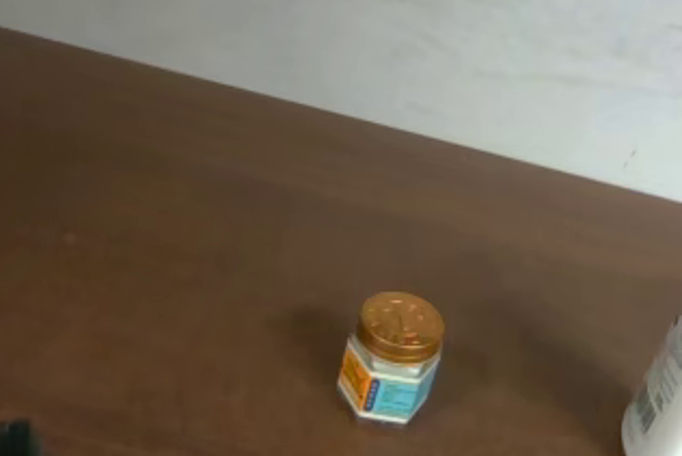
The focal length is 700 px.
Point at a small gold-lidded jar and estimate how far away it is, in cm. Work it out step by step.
Position in the image: (391, 361)
Edges: (376, 419), (407, 296)
Size in pixels = sqrt((407 - 376)^2 + (419 - 296)^2) = 127 px
True size: about 5.8 cm
Distance = focal length * true size / size in pixels = 700 * 5.8 / 127 = 32.0 cm
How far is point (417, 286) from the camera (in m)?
0.427
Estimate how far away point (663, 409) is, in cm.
31.3
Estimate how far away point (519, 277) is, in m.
0.459
